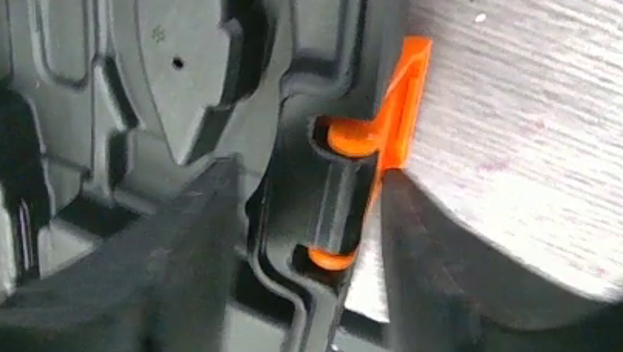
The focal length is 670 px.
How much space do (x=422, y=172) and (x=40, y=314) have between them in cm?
13.8

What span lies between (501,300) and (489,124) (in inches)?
4.29

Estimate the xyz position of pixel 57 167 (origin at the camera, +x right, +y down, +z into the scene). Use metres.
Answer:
(-0.075, -0.003, 0.199)

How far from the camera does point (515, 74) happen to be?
0.170 meters

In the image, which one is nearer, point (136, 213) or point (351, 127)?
point (351, 127)

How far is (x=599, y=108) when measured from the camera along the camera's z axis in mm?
169

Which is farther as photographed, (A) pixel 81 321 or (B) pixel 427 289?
(B) pixel 427 289

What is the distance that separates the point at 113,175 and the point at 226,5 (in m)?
0.071

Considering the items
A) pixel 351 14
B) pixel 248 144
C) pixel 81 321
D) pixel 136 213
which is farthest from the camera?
pixel 136 213

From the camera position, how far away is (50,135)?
0.196 meters

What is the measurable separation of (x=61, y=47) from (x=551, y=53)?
0.130 metres

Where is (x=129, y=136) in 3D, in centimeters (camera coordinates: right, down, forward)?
(-5.0, -1.1, 18.4)

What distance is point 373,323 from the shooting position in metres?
0.227

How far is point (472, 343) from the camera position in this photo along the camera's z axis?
0.070 metres

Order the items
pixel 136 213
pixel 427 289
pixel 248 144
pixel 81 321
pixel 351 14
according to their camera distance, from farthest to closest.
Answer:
pixel 136 213 > pixel 248 144 > pixel 351 14 > pixel 427 289 > pixel 81 321

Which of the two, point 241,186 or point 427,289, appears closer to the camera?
point 427,289

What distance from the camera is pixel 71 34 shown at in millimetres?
178

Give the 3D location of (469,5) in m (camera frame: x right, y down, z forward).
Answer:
(0.039, -0.043, 0.163)

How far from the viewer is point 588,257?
19.3 cm

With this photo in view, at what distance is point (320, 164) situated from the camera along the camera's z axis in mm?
132

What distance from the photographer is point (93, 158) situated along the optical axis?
0.191 m

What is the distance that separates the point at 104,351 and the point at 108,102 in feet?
0.400

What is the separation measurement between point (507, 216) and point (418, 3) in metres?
0.068
